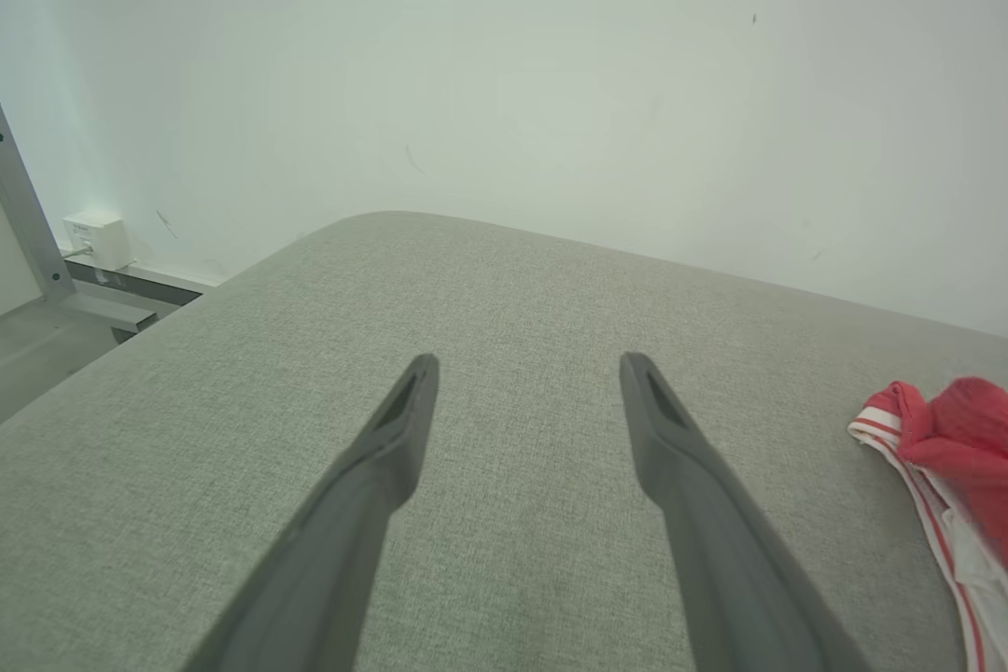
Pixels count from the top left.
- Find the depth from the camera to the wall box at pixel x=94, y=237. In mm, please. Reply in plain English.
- From where the picture was taken, the wall box at pixel x=94, y=237 is about 782 mm away.
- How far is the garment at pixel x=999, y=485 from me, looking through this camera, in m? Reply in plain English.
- The garment at pixel x=999, y=485 sits 0.200 m from the camera.
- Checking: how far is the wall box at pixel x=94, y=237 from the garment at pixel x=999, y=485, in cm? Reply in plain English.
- The distance separating the wall box at pixel x=94, y=237 and the garment at pixel x=999, y=485 is roughly 117.0 cm.
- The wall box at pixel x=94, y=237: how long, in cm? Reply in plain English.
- In real life, the wall box at pixel x=94, y=237 is about 11.0 cm long.
